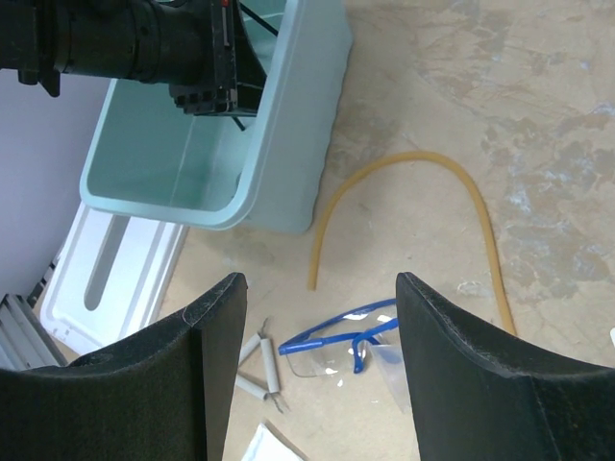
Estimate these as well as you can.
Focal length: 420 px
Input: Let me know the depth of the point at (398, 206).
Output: ~0.409 metres
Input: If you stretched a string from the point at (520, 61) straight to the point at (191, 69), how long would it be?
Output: ~0.297 metres
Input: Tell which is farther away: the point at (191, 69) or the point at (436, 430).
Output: The point at (191, 69)
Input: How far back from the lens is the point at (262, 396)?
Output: ~0.420 metres
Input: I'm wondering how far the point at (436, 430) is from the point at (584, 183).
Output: ~0.325 metres
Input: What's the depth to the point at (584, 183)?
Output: ~0.334 metres
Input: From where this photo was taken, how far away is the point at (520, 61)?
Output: ~0.383 metres
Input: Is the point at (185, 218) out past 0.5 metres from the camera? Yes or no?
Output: No
